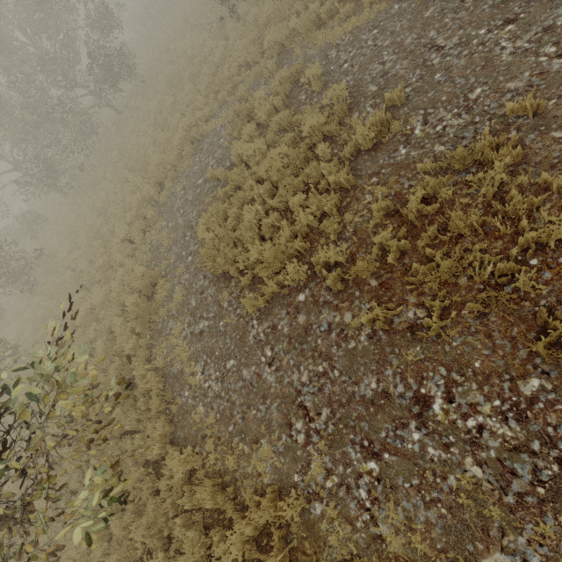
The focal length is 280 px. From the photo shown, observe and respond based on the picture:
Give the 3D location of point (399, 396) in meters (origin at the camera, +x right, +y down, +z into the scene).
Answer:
(1.70, 1.65, 4.02)

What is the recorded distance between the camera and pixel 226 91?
38.2ft

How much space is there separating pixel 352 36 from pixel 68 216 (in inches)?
818

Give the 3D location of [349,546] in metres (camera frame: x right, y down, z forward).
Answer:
(0.90, 3.53, 3.73)

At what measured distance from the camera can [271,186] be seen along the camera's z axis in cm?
728

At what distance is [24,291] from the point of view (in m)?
16.1

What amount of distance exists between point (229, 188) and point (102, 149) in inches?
743

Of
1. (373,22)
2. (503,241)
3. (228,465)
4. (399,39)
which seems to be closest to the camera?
(503,241)

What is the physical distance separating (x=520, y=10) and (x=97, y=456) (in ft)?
44.7

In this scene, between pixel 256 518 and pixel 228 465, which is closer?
pixel 256 518

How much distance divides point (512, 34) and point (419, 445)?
7.17m

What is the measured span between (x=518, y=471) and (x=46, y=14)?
27008 mm

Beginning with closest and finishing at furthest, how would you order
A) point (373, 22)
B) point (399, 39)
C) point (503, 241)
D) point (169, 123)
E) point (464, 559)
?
point (464, 559), point (503, 241), point (399, 39), point (373, 22), point (169, 123)

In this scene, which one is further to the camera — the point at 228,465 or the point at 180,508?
the point at 180,508

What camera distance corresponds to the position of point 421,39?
639 cm

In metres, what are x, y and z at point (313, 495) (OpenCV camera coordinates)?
(0.49, 3.22, 4.21)

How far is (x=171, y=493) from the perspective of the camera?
18.2 ft

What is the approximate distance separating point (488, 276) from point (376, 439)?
2.79m

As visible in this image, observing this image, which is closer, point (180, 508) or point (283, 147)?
point (180, 508)

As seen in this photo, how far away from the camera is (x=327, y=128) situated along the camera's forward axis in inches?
268

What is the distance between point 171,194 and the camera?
11.5 metres

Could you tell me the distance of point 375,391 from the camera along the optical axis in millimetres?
4242

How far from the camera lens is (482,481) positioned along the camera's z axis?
3223 mm
